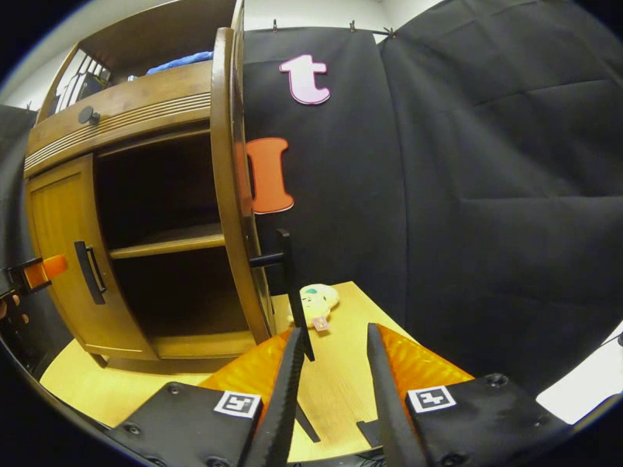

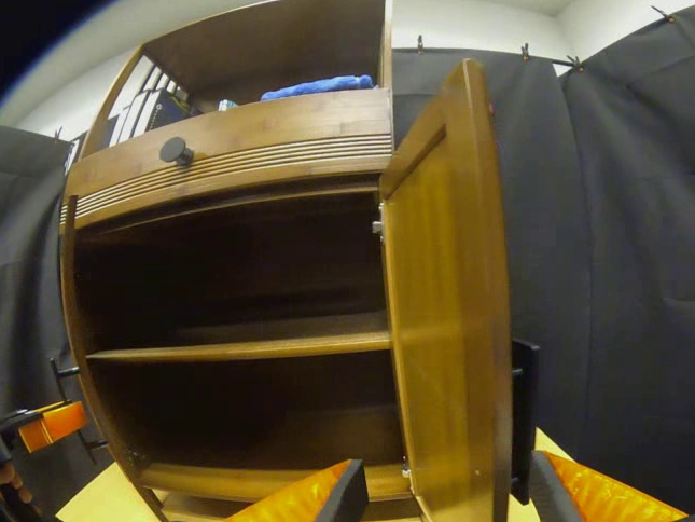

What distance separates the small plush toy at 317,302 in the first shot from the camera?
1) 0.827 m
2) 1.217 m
1) 0.827 m
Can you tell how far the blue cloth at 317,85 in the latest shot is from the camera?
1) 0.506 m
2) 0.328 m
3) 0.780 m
1) 0.506 m
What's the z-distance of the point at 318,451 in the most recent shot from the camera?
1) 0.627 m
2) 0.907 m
1) 0.627 m
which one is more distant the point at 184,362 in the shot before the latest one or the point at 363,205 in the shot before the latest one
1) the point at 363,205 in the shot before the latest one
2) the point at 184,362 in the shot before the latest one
1) the point at 363,205 in the shot before the latest one
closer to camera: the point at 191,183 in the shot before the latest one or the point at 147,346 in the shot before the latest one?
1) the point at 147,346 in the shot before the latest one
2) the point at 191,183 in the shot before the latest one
1) the point at 147,346 in the shot before the latest one
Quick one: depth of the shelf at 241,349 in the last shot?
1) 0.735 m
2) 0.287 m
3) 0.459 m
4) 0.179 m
3) 0.459 m
